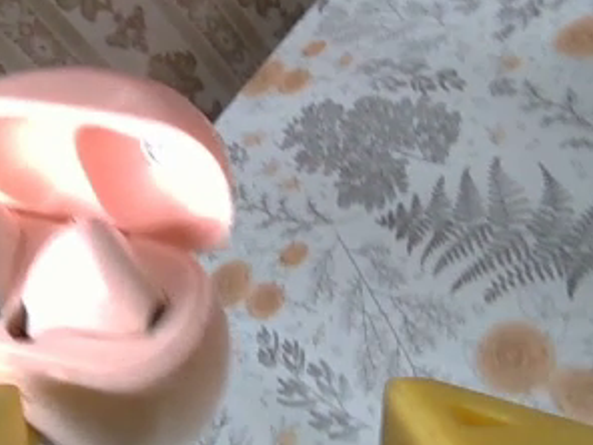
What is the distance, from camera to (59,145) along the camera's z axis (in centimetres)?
9.8

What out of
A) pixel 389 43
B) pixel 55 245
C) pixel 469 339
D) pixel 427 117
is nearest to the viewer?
pixel 55 245

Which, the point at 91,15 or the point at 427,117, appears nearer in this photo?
the point at 427,117

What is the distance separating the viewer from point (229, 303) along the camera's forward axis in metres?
0.57

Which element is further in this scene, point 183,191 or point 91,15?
point 91,15

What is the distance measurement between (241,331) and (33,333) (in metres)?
0.47

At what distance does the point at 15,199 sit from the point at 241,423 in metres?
0.43

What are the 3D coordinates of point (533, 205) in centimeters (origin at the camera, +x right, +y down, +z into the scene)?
(14.3, -1.2, 50.0)

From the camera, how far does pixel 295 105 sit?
671mm

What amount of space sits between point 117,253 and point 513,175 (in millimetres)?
460

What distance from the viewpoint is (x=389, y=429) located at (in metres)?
0.10

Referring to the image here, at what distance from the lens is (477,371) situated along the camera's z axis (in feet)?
1.50

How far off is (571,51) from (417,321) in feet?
0.72

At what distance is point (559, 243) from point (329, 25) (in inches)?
12.95

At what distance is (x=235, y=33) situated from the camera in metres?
0.79

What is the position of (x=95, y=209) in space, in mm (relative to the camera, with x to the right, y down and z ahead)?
(-26, -2, 101)

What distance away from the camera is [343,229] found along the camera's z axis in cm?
56.4

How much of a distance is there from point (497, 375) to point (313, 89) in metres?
0.31

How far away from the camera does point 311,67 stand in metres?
0.69

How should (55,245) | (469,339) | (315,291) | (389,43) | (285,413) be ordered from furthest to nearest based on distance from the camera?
(389,43) > (315,291) > (285,413) > (469,339) > (55,245)

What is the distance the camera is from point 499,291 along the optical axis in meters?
0.48

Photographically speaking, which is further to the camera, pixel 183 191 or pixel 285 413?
pixel 285 413

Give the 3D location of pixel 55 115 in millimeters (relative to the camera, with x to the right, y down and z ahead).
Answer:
(-31, -13, 96)
